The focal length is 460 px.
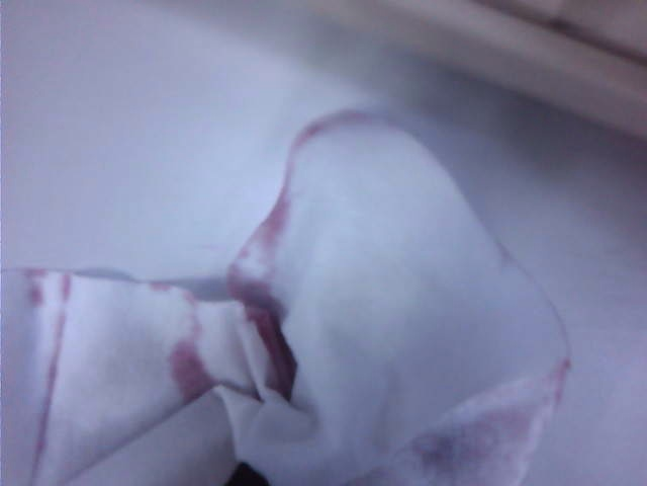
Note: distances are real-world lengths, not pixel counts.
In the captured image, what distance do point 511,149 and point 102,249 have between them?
0.090m

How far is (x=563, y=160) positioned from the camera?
99mm

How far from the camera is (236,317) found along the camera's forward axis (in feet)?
0.312

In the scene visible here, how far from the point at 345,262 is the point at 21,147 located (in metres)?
0.074

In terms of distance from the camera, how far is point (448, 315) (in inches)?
3.62

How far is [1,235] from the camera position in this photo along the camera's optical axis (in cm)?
9.9

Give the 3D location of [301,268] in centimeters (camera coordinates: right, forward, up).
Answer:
(-0.6, 9.4, -0.6)

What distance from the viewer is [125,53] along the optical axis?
0.099m

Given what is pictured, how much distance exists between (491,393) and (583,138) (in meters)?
0.058

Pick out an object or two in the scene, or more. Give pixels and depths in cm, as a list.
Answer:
- wet wipes [334, 334]: 9.3 cm

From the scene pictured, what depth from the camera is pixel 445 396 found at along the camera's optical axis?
9.0cm

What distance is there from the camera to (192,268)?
9.6cm

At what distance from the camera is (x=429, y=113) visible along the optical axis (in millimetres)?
100

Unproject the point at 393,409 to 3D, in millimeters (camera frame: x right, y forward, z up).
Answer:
(13, 90, -33)
